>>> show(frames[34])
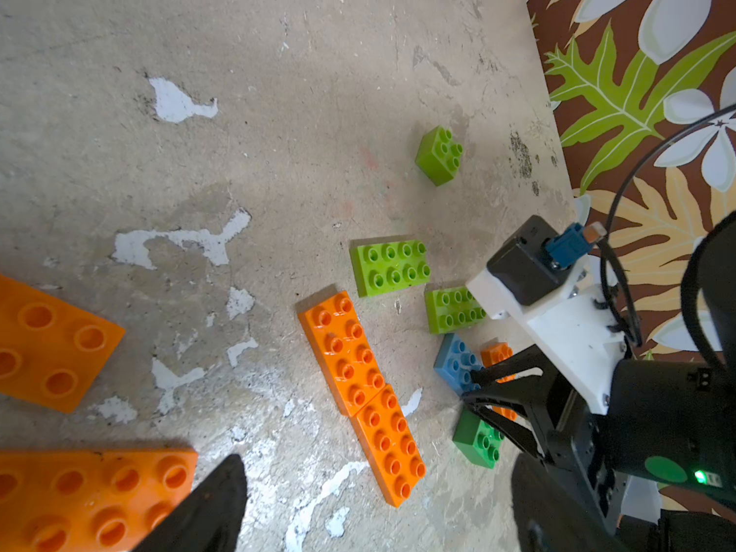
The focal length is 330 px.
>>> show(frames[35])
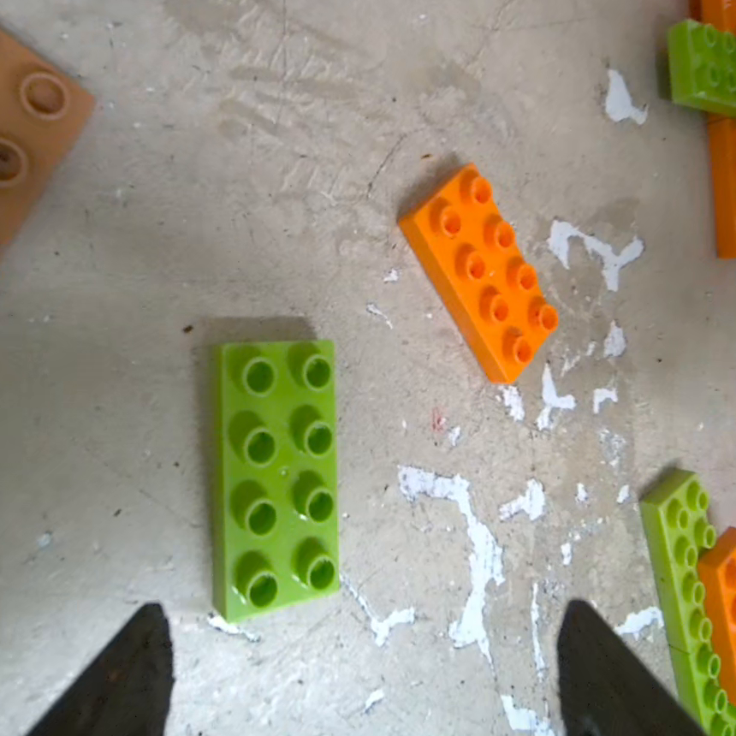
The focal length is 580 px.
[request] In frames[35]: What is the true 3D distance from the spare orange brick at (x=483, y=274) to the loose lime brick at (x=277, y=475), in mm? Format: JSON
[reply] {"answer_mm": 85}
